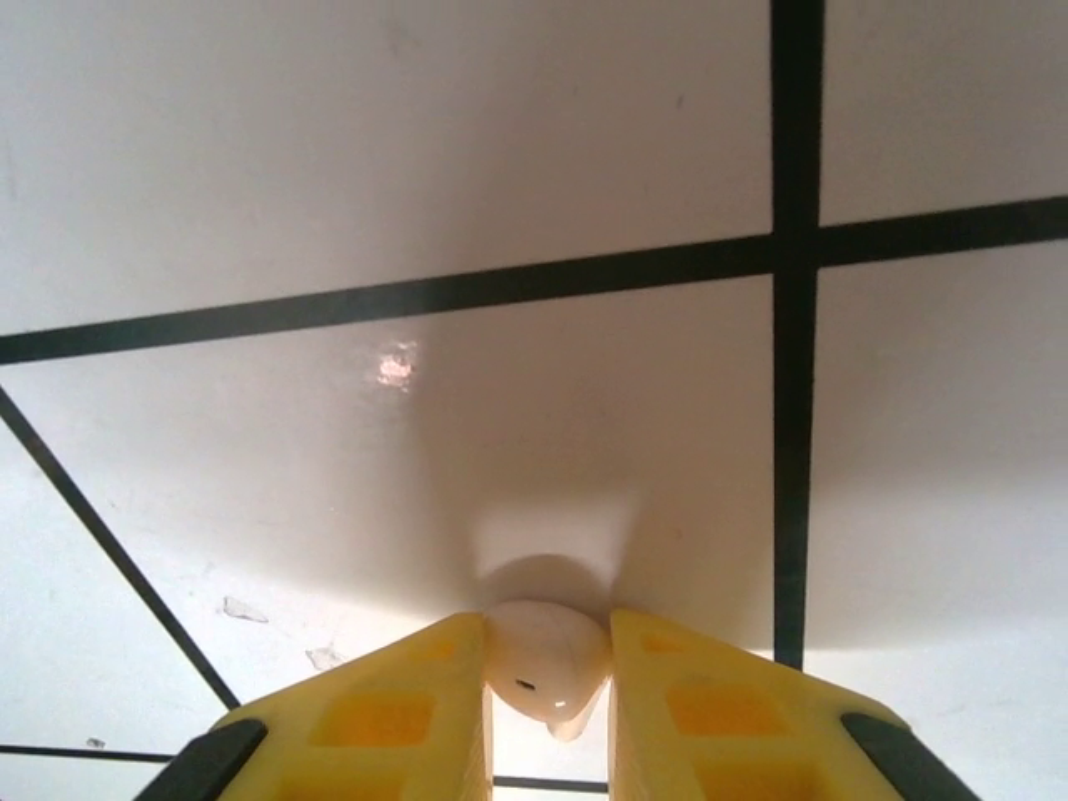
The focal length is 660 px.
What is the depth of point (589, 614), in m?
0.094
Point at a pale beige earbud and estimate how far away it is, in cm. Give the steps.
Position in the image: (538, 659)
Edges: (516, 708), (565, 606)
Size in pixels = √((565 - 516)² + (708 - 606)²) = 113 px
Physical size ≈ 1.6 cm
Depth = focal length × physical size / size in pixels = 660 × 1.6 / 113 = 9.3 cm
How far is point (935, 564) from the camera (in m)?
0.079
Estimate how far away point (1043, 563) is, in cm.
7.6
